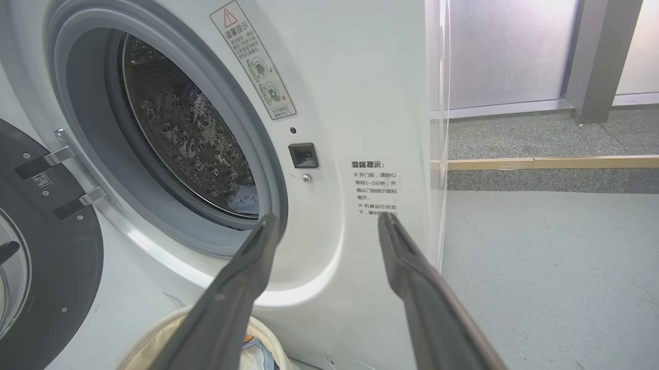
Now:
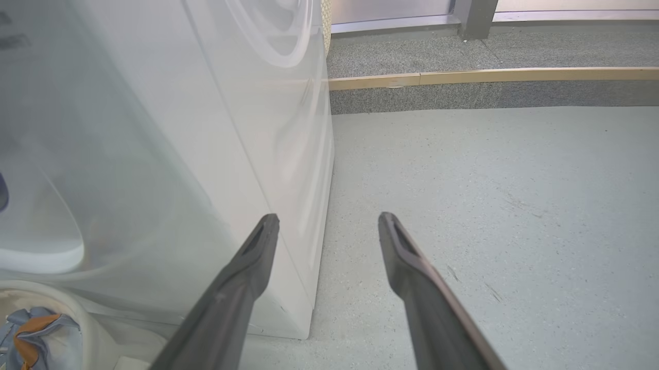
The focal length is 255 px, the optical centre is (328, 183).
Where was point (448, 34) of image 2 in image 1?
[561, 118]
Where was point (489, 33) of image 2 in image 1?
[609, 116]
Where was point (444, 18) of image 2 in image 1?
[555, 103]
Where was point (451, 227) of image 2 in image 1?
[578, 321]
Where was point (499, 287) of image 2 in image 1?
out of view
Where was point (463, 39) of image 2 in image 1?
[579, 123]
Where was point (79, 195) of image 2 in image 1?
[349, 265]
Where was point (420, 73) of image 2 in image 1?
[533, 157]
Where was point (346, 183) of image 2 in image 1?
[458, 259]
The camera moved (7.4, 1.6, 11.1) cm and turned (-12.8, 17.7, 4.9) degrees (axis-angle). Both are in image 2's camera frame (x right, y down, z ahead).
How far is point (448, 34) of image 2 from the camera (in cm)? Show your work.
In image 1: (561, 118)
Lens distortion: too large to triangulate
Depth ≈ 76.7 cm
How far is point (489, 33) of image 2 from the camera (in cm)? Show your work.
In image 1: (609, 116)
Lens distortion: too large to triangulate
Depth ≈ 75.2 cm
